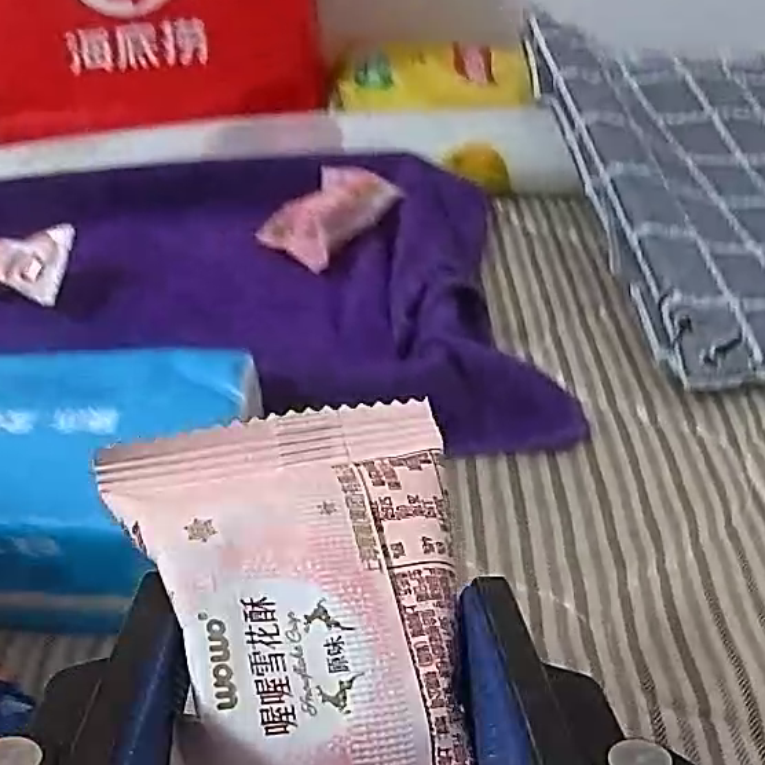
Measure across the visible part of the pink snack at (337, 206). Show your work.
Physical span ≈ 6.1 cm
Edges: (286, 253), (374, 173)
Span in the image = √((374 - 286)² + (253 - 173)²) = 119 px
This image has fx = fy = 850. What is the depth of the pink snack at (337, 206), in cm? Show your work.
Distance = focal length · physical span / span in the image = 850 · 6.1 / 119 = 43.6 cm
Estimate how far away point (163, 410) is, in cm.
26.1
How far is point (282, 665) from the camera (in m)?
0.103
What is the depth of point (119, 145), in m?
0.487
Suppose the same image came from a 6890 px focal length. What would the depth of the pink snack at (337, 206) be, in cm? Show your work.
Distance = focal length · physical span / span in the image = 6890 · 6.1 / 119 = 353.2 cm
